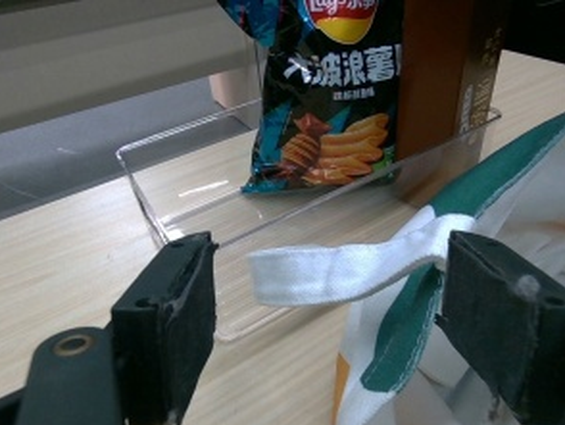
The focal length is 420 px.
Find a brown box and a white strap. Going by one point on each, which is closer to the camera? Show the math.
Brown box: at (452, 27), depth: about 25.4 cm
White strap: at (304, 275), depth: about 16.6 cm
Depths: 16.6 < 25.4
Closer: white strap
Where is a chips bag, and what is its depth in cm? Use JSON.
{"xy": [329, 39], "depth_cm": 27.6}
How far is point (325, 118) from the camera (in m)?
0.31
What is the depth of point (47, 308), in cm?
30.5
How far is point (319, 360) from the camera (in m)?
0.26
